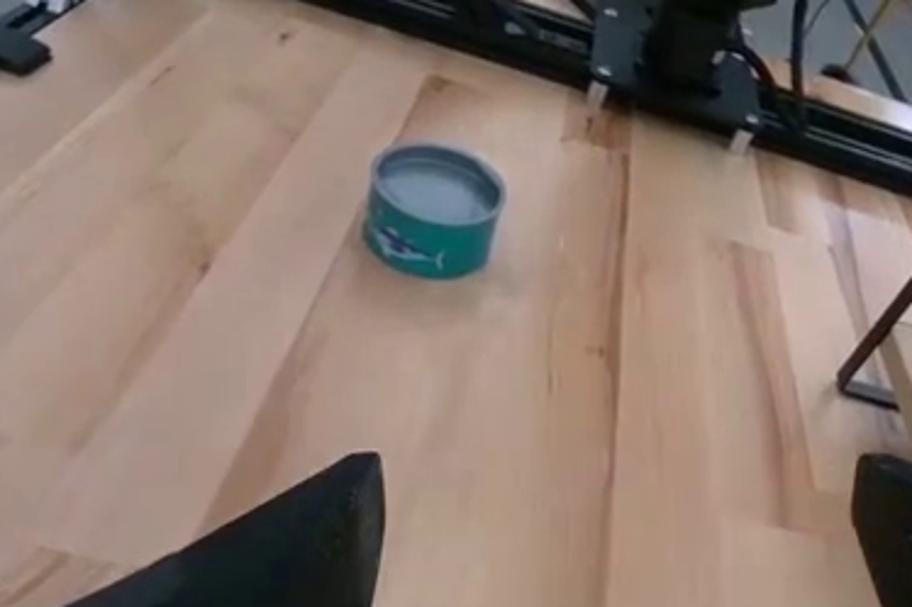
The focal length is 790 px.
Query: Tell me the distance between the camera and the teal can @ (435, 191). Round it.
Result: approx. 38 centimetres
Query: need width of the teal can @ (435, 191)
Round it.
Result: approx. 6 centimetres
